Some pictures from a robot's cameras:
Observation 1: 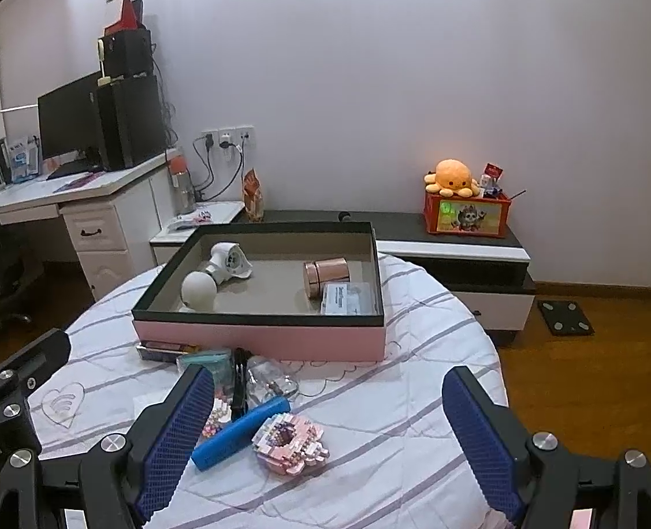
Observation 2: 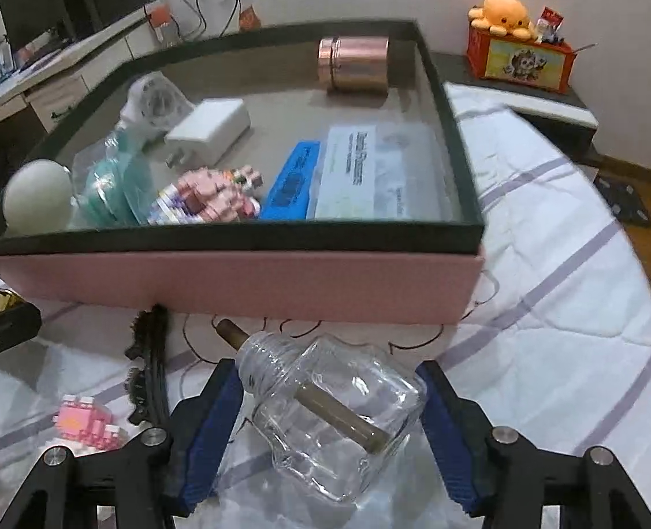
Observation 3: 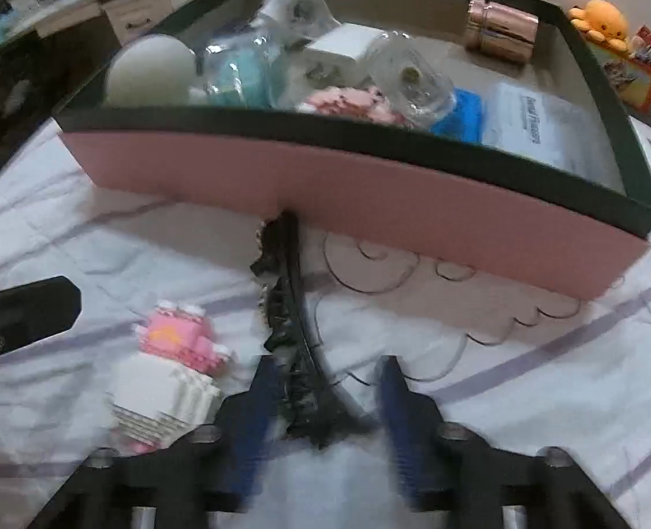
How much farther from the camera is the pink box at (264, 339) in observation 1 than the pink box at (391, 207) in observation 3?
0.23 metres
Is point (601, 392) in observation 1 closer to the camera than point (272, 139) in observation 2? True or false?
False
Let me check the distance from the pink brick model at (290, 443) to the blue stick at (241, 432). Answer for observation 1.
About 0.05 metres
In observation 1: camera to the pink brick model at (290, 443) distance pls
About 0.26 metres
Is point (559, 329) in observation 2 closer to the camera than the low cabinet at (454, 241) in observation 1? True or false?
True
